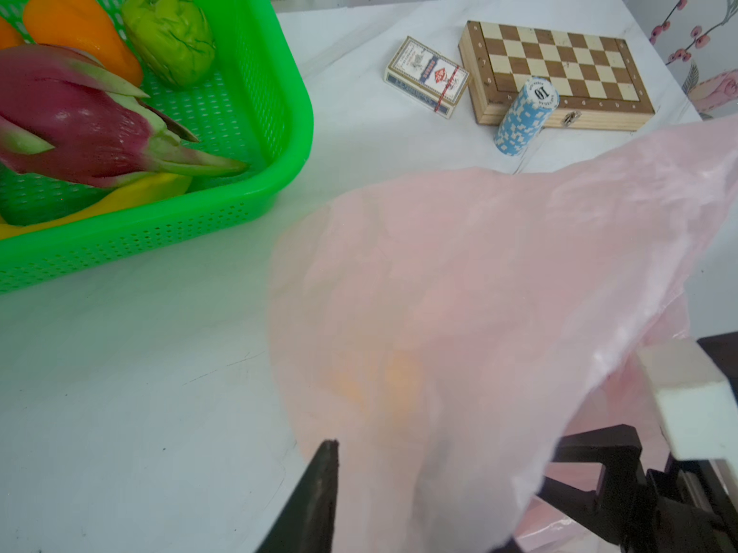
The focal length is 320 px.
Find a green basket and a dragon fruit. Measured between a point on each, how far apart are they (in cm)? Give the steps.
Green basket: pixel (248, 112), depth: about 32.3 cm
Dragon fruit: pixel (57, 115), depth: about 20.7 cm
Difference in the image plane: about 9.4 cm
Depth difference = 32.3 - 20.7 = 11.6 cm
Total distance = sqrt(difference in the image plane^2 + depth difference^2) = sqrt(9.4^2 + 11.6^2) = 14.9 cm
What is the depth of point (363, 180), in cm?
33.4
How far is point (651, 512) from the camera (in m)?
0.17
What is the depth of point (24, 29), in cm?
26.7
